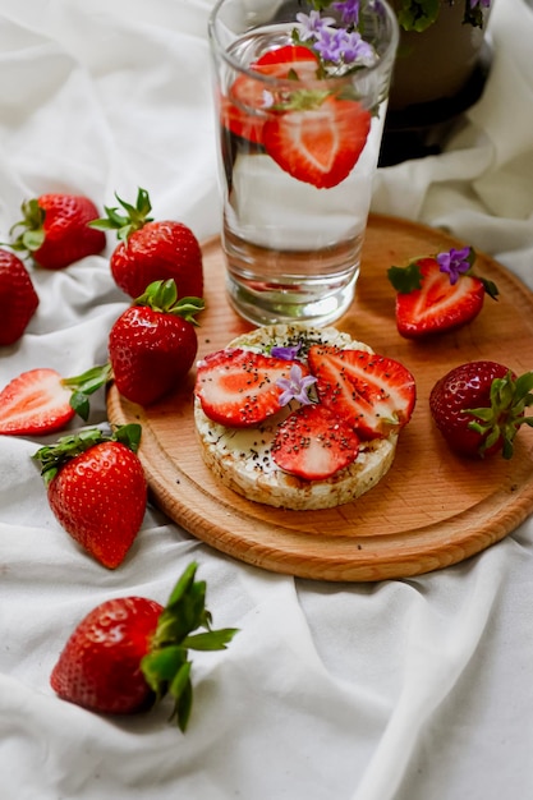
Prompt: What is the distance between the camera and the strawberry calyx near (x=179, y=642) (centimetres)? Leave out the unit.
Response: 53

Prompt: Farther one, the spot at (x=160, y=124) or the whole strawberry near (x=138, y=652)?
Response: spot at (x=160, y=124)

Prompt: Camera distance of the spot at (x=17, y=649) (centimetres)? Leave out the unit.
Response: 56

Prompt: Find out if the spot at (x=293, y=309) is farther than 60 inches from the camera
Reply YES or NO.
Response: NO

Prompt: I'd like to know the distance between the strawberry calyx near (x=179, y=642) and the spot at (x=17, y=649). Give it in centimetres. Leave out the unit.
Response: 7

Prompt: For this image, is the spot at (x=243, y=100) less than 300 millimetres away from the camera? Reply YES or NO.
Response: NO

